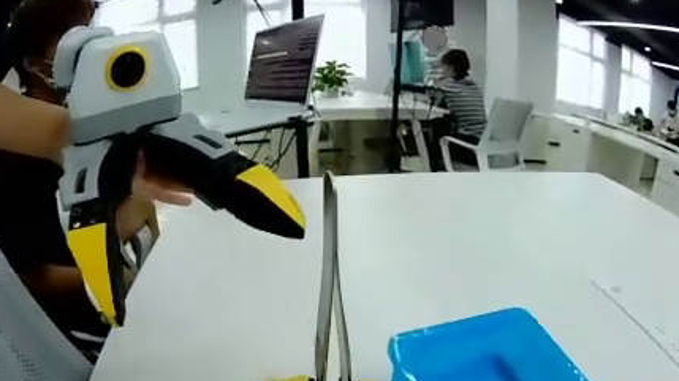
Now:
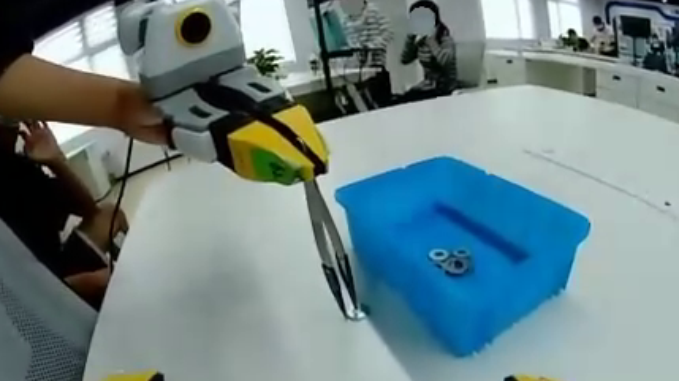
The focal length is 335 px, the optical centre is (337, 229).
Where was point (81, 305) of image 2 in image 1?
[75, 357]
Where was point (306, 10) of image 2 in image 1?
[387, 33]
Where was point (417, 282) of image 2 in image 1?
out of view
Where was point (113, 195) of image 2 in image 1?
hidden
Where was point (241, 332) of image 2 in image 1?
out of view
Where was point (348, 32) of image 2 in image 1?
[425, 67]
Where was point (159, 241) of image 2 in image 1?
[175, 292]
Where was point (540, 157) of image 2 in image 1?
[607, 294]
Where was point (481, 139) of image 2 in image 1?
[550, 252]
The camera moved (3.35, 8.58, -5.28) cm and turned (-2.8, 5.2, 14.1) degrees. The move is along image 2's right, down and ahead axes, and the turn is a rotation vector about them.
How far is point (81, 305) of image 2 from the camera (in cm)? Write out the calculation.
In image 1: (75, 357)
Lens distortion: too large to triangulate
Depth by eye ≈ 25.5 cm
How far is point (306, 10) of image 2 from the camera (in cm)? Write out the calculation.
In image 1: (387, 33)
Lens distortion: too large to triangulate
Depth by eye ≈ 378.5 cm
